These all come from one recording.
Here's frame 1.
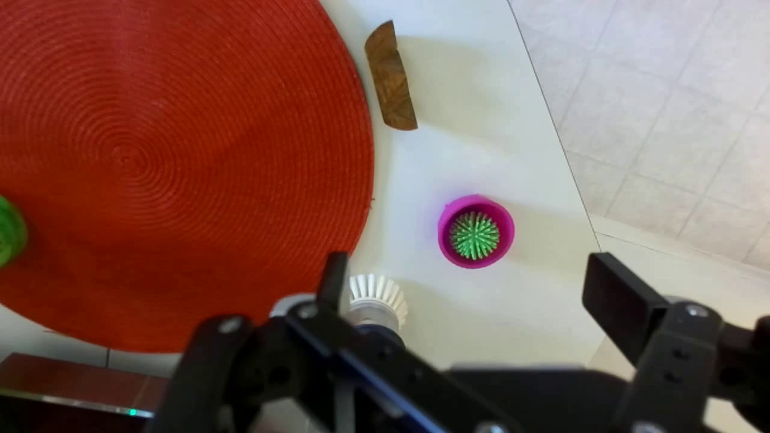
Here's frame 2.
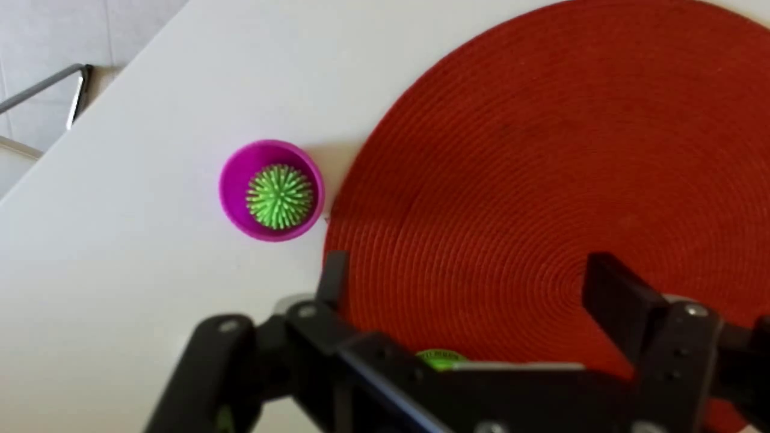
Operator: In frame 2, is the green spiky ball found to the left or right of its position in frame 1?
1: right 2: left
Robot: 2: left
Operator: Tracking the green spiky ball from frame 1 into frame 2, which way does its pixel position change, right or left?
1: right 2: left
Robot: 2: left
